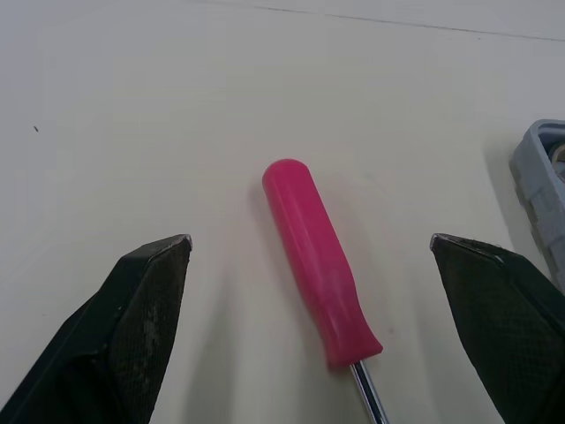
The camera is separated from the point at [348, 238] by 6.3 inches.
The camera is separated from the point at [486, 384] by 3.0 inches.
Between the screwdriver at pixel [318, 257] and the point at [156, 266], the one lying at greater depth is the screwdriver at pixel [318, 257].
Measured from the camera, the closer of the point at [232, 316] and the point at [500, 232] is the point at [232, 316].
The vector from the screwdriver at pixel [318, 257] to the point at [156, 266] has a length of 2.9 inches.
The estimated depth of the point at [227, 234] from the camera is 6.2 inches.
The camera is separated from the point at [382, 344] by 5.4 inches.
